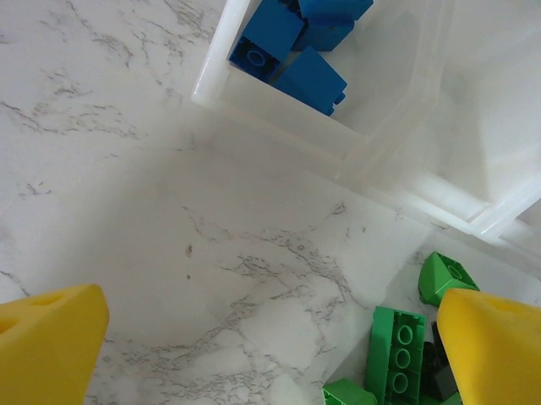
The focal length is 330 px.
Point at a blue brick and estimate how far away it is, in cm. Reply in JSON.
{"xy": [308, 80], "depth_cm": 22.2}
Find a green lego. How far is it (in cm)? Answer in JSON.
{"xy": [442, 274], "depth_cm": 25.5}
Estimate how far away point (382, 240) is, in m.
0.266
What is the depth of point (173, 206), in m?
0.209
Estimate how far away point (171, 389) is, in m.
0.192
